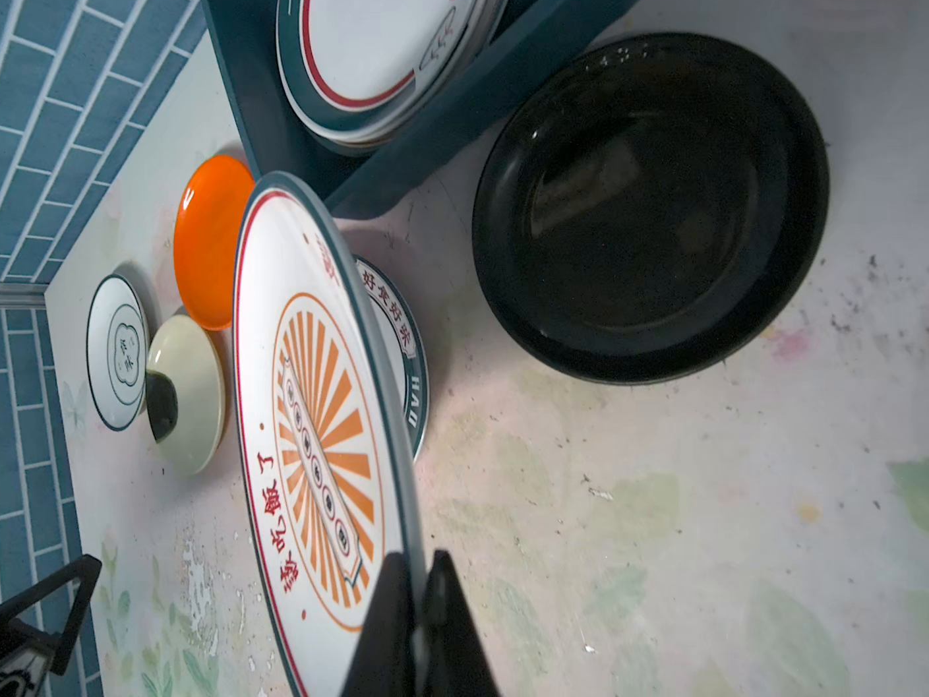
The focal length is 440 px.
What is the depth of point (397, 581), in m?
0.08
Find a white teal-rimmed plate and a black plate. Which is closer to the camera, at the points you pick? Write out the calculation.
White teal-rimmed plate: pixel (324, 442), depth ≈ 16.5 cm
Black plate: pixel (649, 214), depth ≈ 21.2 cm
Depths: 16.5 < 21.2
Closer: white teal-rimmed plate
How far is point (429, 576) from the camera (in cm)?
8.4
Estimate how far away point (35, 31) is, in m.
0.43
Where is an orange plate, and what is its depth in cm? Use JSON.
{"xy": [214, 198], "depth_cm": 43.3}
